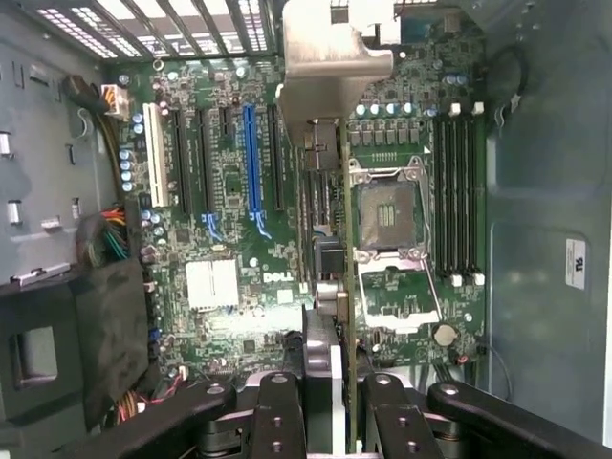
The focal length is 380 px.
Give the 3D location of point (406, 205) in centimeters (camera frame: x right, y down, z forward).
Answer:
(9.0, -2.5, 33.4)

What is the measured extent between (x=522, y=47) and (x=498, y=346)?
24.3 cm

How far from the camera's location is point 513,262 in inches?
11.89

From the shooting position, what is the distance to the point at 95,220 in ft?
0.900

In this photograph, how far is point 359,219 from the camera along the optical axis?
13.17 inches

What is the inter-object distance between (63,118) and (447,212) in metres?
0.312

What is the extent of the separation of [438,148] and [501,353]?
0.187 meters

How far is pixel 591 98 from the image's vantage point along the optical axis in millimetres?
205

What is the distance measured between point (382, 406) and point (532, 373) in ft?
0.824

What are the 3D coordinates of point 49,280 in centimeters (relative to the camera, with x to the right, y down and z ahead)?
(-15.3, 2.8, 22.3)

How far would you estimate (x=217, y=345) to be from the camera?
345mm

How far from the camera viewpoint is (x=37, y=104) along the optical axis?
0.236m

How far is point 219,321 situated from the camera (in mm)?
342

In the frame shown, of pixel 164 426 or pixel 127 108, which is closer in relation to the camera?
pixel 164 426

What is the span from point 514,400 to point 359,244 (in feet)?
0.594

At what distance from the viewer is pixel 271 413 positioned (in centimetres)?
8.6

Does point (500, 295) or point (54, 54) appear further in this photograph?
point (500, 295)

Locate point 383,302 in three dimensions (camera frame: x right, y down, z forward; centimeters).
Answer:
(7.2, 6.3, 34.5)

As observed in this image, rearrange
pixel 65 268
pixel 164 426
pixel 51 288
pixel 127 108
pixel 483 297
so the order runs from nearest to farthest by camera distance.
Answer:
pixel 164 426, pixel 51 288, pixel 65 268, pixel 127 108, pixel 483 297

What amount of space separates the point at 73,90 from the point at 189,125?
90 mm

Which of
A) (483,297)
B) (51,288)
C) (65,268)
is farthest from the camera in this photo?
(483,297)

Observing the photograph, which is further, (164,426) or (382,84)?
(382,84)

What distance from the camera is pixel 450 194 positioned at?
0.332 m
